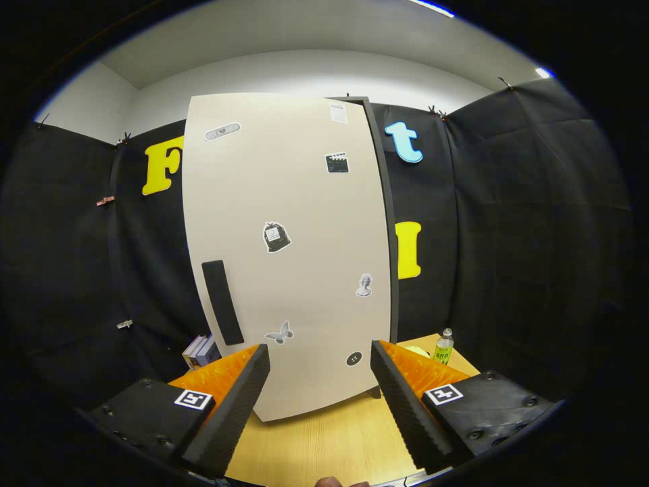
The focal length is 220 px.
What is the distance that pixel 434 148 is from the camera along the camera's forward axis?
96.9cm

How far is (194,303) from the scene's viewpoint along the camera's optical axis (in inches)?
32.02

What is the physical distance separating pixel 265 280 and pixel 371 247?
19.3cm

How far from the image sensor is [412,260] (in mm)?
985

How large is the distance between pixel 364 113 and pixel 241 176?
30.4 cm

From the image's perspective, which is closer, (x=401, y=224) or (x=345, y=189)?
(x=345, y=189)

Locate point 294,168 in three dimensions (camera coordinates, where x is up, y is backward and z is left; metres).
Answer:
(0.130, -0.316, 0.045)

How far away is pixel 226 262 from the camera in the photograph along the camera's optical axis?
27.2cm

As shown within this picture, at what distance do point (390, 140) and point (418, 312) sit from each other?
0.985 meters

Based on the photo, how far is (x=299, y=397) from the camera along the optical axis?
0.328 m

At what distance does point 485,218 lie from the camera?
2.786ft

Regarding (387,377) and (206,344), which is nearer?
(387,377)

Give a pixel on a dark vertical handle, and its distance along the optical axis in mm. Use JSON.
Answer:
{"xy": [222, 302], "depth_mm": 261}

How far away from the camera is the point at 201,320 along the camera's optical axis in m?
0.821

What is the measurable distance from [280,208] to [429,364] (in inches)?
10.94

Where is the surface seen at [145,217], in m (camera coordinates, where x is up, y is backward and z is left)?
(0.147, -0.757, 0.805)

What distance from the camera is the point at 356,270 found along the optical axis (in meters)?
0.370

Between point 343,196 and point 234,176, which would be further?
point 343,196

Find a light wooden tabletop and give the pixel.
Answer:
[326, 439]

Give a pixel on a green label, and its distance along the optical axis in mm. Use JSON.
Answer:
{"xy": [443, 346], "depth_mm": 568}
